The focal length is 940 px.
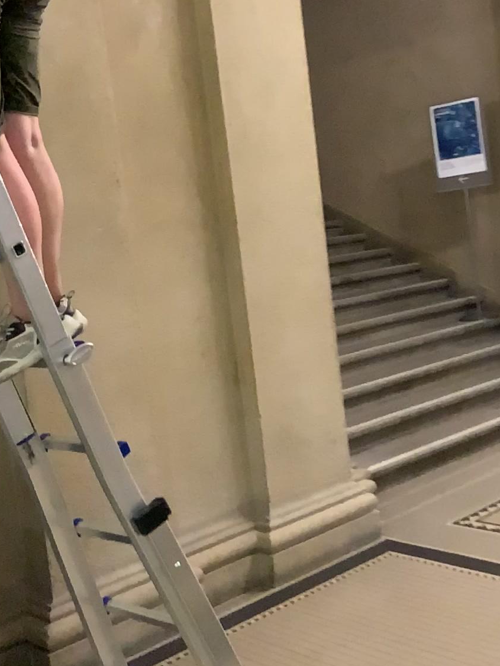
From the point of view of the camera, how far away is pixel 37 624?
3.61m

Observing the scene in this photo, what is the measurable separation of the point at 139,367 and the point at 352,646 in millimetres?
1352

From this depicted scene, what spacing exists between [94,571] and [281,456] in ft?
4.12

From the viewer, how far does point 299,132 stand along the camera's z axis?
4.36 meters

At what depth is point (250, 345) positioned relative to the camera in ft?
13.8

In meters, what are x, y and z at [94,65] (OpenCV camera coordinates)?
(-0.61, -1.06, 3.74)

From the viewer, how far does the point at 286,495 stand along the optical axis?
4360 mm

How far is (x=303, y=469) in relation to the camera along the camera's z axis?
442 cm

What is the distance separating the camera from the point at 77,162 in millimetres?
3645

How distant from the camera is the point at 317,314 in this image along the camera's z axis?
4.45 metres

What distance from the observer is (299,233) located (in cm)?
435

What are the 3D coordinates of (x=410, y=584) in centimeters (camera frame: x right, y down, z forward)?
(67, 105, 394)

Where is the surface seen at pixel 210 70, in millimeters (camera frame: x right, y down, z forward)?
(-171, -1145, 4092)

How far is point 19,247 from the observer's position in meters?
2.17

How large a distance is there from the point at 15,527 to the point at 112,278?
1000mm

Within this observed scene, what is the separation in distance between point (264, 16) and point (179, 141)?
70cm
